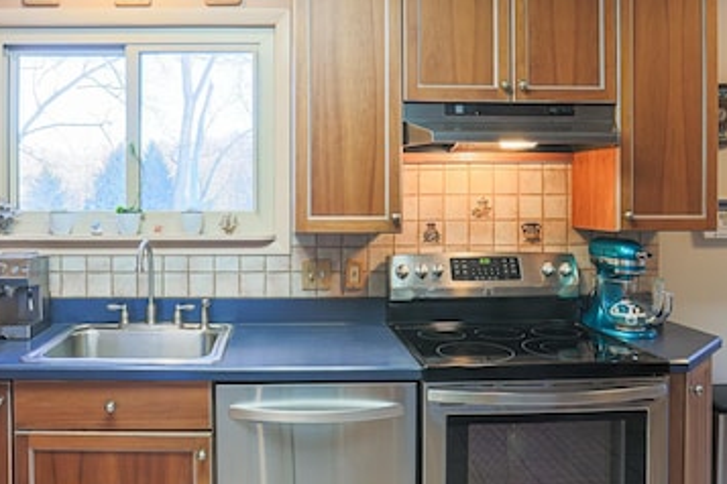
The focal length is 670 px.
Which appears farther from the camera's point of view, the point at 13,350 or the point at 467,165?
the point at 467,165

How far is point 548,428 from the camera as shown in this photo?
2.02 metres

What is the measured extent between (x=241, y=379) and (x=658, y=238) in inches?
72.9

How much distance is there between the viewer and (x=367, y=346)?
2.23 meters

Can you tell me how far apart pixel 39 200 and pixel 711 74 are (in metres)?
2.55

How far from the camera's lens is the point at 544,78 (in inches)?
93.1

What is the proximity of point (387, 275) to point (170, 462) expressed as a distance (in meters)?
1.06

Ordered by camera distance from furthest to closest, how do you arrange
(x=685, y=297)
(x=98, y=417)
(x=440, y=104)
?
(x=685, y=297)
(x=440, y=104)
(x=98, y=417)

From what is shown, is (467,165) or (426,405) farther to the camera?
(467,165)

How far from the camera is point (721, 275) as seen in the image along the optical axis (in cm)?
287

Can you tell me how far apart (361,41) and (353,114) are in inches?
9.9

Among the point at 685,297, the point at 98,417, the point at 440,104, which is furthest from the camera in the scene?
the point at 685,297

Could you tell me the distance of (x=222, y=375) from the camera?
6.26 feet

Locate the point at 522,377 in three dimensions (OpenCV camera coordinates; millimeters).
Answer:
(456, 393, 1986)

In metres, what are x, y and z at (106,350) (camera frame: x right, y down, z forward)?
(-0.97, 0.41, 2.44)

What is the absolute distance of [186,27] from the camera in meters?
2.55

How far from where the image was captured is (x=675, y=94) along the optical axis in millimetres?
2447

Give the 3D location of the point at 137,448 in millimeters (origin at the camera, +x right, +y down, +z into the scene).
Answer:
(-662, 603, 1904)

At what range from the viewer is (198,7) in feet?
8.29

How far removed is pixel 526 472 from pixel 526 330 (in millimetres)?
626

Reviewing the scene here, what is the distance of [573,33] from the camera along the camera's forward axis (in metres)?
2.37

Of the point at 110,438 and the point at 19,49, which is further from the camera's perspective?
the point at 19,49

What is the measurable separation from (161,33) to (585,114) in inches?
63.4
